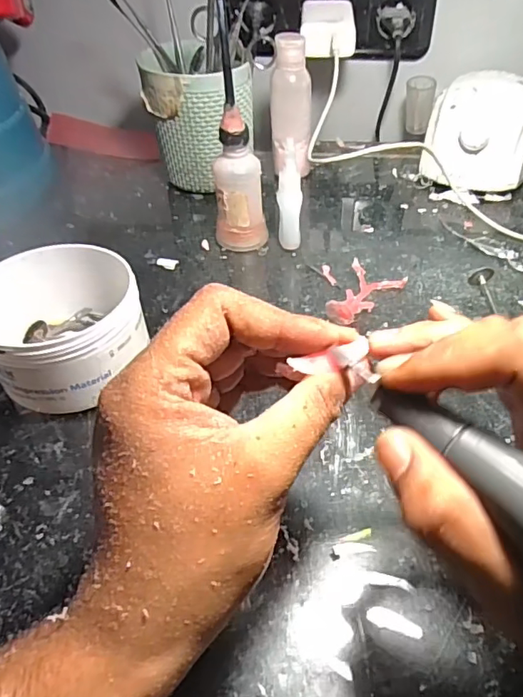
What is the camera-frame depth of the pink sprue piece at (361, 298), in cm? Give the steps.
Edge pixels: (326, 314), (407, 279)
True size parallel to the image plane ≈ 6.6 cm
Size in pixels = √((407 - 326)² + (314 - 279)²) = 88 px
Focal length ≈ 520 px
Distance = focal length · true size / size in pixels = 520 · 6.6 / 88 = 39.0 cm
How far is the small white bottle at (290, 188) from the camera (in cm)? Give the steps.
Edge pixels: (289, 138), (289, 251)
True size parallel to the image plane ≈ 9.0 cm
Size in pixels = 251 - 138 = 113 px
Distance = focal length · true size / size in pixels = 520 · 9.0 / 113 = 41.4 cm
